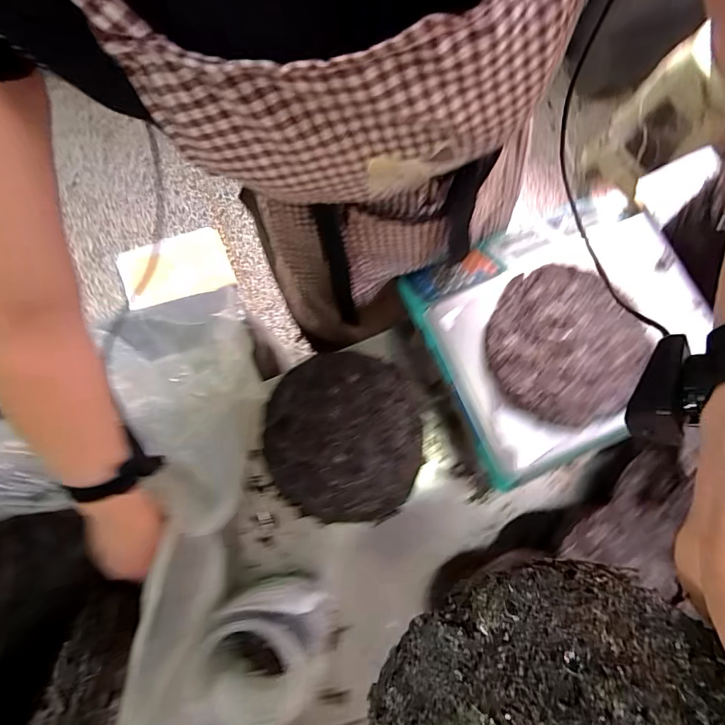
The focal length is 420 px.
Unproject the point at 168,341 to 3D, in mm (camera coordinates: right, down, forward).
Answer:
(-323, -34, 726)

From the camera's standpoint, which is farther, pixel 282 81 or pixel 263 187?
pixel 263 187

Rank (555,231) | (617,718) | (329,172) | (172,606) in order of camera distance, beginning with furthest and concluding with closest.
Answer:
1. (555,231)
2. (172,606)
3. (329,172)
4. (617,718)

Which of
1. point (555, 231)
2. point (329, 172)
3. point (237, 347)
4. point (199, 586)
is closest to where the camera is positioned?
point (329, 172)

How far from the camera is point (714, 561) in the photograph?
0.176 metres

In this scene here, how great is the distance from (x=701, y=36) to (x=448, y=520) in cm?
130.9

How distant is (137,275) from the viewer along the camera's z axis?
4.662 ft

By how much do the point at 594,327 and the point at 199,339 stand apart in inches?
23.96

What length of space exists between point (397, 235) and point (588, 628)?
39.8 centimetres

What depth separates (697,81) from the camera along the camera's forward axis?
1.041 meters

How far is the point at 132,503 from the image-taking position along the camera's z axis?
1.607 ft

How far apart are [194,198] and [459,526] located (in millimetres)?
1387

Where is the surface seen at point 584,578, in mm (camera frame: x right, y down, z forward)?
(113, 110, 205)

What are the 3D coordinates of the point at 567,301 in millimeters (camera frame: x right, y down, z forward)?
(250, -74, 507)

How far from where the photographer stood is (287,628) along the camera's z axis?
47.1 cm

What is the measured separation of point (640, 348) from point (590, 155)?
3.926 feet

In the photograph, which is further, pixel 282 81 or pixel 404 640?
pixel 404 640

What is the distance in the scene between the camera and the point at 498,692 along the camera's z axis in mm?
203

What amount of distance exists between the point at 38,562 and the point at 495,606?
49.6cm

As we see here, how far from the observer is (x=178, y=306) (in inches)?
30.64

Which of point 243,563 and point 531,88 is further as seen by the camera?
point 243,563

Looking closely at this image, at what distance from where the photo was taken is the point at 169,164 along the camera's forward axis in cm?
152.8

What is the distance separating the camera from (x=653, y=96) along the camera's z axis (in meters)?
1.151
